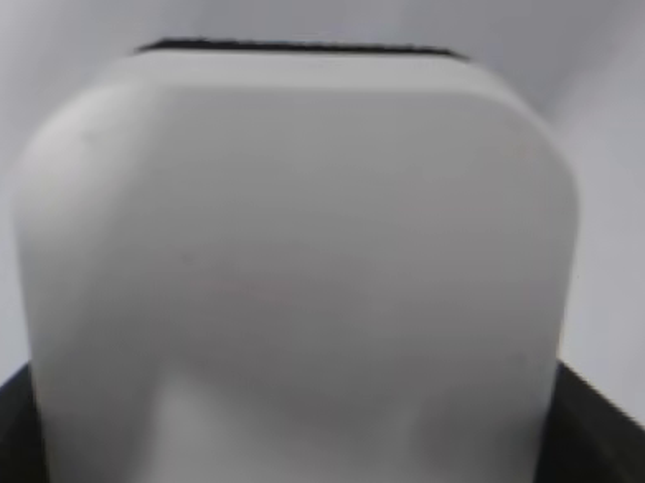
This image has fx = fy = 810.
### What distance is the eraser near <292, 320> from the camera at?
Close to 9.0 cm.

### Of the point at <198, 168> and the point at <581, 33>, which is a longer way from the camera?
The point at <581, 33> is the farther one.

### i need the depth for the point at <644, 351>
Approximately 22.0 cm.

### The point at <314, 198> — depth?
Maybe 8.5 cm.

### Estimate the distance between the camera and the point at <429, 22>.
I'd say 19.0 cm.

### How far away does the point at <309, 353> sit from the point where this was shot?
Looks like 9.2 cm.

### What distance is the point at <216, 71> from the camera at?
It's about 8.4 cm away.

